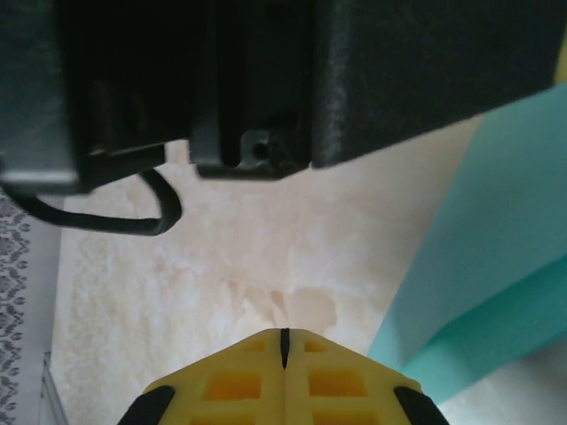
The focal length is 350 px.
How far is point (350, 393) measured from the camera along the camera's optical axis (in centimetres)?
7.1

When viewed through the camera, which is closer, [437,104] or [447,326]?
[437,104]

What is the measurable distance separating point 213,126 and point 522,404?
0.339 feet

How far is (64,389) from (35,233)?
0.791 feet

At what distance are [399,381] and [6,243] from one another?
0.64m

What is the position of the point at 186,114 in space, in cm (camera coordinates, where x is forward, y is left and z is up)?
(6.3, 1.7, 1.8)

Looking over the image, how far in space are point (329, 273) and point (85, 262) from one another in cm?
38.2

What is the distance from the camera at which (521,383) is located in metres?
0.09

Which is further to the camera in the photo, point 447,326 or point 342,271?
point 342,271

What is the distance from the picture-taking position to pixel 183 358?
0.745 feet

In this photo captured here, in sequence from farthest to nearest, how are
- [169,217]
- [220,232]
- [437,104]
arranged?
[220,232] > [169,217] > [437,104]

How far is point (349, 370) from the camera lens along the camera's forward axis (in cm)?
6.9

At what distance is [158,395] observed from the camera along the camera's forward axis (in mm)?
61

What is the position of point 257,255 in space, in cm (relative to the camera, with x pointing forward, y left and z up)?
(17.5, 1.3, -2.2)

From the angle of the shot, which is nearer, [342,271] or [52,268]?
[342,271]

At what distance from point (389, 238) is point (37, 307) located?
0.64m

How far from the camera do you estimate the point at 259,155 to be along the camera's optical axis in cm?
6.0

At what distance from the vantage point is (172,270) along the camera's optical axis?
24.5 cm

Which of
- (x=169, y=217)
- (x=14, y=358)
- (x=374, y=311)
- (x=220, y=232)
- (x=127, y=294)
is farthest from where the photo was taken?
(x=14, y=358)

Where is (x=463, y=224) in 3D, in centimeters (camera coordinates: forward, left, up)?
(10.3, -5.3, -0.4)

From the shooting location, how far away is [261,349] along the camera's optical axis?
80 mm

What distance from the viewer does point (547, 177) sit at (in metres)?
0.09

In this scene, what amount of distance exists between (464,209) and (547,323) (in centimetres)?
3.5
